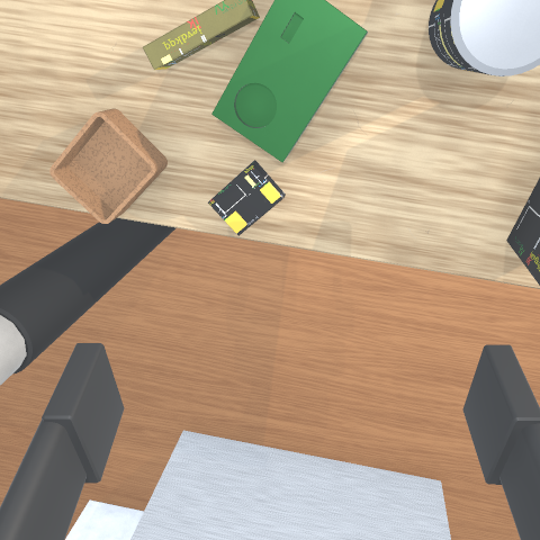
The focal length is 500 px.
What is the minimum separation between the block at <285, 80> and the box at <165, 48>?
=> 1.1 cm
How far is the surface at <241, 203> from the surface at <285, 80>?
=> 11.7 cm
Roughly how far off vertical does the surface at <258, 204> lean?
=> 90 deg
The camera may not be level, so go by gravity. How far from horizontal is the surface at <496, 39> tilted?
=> 0 deg
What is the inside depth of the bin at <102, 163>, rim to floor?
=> 2.5 cm
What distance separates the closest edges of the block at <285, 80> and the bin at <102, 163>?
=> 7.2 cm
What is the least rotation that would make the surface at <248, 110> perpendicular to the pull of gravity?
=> 0 deg
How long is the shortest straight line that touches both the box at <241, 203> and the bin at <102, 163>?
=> 5.0 cm
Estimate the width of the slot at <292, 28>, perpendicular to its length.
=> 0.8 cm
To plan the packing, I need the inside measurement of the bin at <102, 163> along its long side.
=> 7.3 cm
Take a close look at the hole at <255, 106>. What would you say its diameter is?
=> 3.4 cm
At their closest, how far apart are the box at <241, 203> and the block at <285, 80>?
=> 2.2 cm
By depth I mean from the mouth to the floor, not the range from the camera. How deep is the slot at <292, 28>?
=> 0.4 cm
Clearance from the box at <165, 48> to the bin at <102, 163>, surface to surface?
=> 5.8 cm
